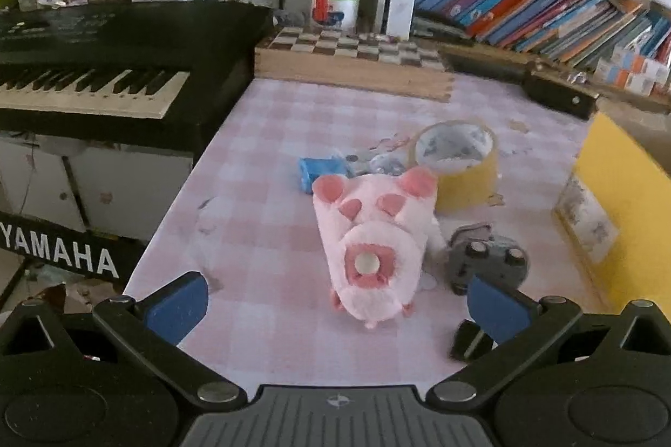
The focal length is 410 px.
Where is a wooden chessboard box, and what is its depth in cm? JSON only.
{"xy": [373, 63], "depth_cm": 53.9}
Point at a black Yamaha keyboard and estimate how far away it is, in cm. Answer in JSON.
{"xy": [157, 75], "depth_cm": 50.5}
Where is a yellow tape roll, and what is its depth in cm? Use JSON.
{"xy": [460, 150], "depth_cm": 37.6}
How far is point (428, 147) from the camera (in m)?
0.38
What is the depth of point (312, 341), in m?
0.24
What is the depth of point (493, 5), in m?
0.68
